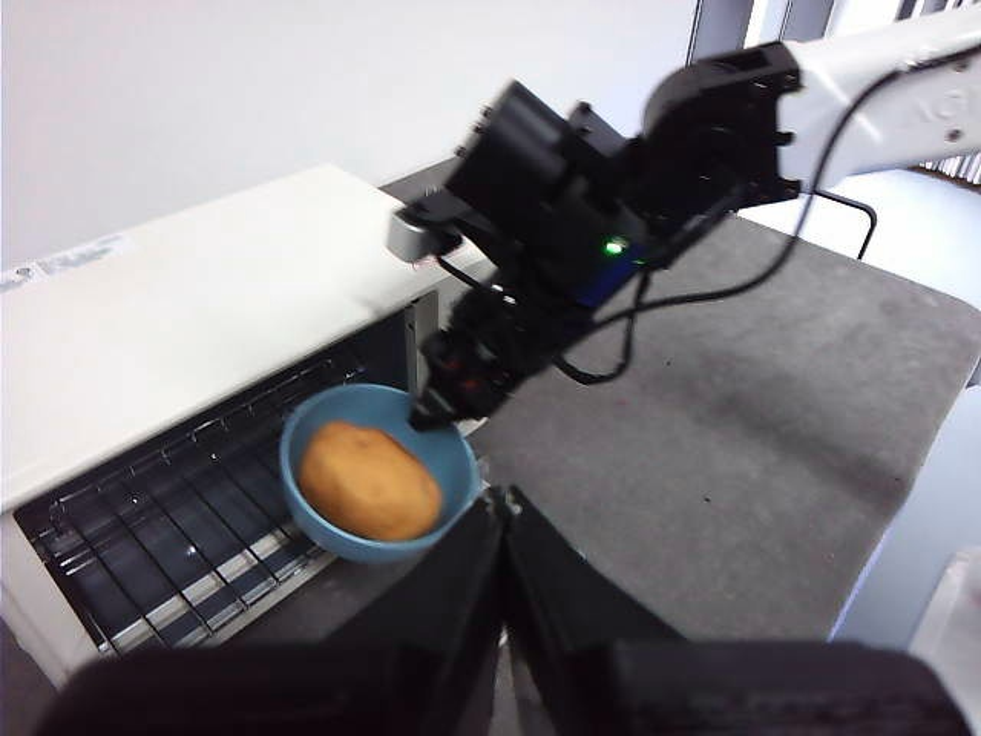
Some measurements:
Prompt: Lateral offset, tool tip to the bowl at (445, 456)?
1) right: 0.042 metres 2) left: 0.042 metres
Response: 2) left: 0.042 metres

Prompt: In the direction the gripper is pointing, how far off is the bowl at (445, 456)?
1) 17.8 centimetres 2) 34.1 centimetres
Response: 2) 34.1 centimetres

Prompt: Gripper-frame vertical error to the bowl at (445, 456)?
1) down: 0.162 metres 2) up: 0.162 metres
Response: 1) down: 0.162 metres

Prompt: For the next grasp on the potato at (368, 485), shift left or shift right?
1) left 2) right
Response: 1) left

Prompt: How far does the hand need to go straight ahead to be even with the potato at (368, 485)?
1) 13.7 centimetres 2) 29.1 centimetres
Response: 2) 29.1 centimetres

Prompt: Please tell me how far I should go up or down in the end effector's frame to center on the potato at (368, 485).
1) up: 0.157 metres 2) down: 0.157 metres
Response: 2) down: 0.157 metres

